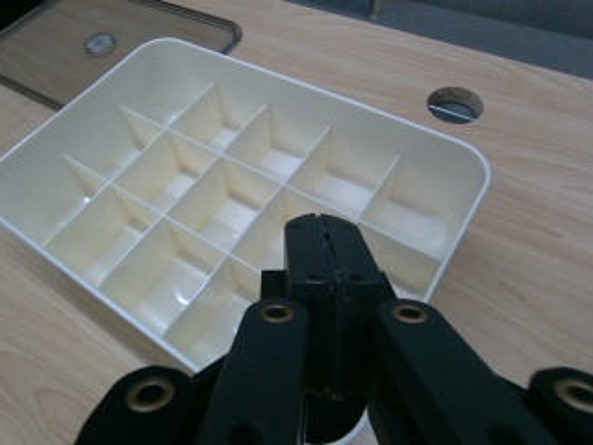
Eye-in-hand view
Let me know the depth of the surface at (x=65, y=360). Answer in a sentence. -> It's about 27.4 cm away.
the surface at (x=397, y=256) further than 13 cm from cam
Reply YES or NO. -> YES
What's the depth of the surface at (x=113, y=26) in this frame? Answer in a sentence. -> I'd say 49.5 cm.
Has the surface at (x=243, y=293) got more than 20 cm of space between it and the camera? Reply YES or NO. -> YES
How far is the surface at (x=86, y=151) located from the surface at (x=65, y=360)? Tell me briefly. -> 16.5 cm
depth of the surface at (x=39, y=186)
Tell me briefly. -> 30.3 cm from the camera.
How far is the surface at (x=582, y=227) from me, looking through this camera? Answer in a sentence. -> I'd say 30.1 cm.
